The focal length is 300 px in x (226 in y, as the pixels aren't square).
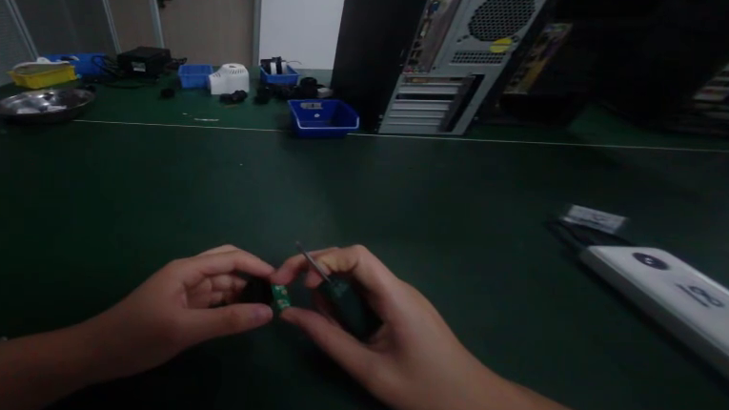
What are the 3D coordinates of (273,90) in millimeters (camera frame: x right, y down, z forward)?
(-205, -379, 680)

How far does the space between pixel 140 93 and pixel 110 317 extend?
2.502 ft

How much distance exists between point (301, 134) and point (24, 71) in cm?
84.4

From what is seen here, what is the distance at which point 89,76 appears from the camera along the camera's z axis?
59.7 cm

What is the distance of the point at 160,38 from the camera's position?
2175 millimetres

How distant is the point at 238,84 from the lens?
66.2 centimetres

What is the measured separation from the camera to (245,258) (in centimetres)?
22.8

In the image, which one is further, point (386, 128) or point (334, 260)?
point (386, 128)

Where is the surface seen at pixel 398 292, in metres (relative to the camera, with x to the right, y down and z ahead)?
(0.014, 0.062, 0.213)

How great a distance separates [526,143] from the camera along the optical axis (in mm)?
692

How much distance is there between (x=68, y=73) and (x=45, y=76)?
0.06 metres

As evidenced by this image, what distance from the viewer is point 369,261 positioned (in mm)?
216

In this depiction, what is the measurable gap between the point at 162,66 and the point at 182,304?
960 mm

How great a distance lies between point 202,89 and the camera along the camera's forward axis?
0.67 m

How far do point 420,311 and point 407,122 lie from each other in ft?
1.61

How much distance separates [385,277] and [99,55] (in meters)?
1.16

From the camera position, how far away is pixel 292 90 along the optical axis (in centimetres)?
69.6

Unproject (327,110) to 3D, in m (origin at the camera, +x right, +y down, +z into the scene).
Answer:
(-0.060, -0.251, 0.595)

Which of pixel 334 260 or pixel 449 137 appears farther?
pixel 449 137

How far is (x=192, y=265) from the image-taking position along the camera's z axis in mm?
209
